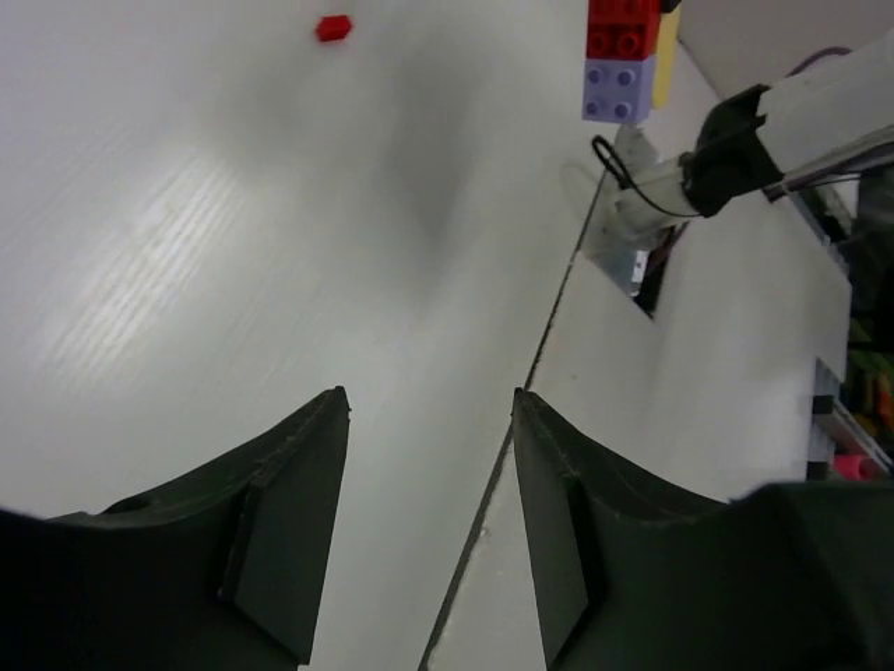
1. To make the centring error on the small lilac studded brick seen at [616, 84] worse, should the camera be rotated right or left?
left
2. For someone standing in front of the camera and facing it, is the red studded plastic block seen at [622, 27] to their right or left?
left
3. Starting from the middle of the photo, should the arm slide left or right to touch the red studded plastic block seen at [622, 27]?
right
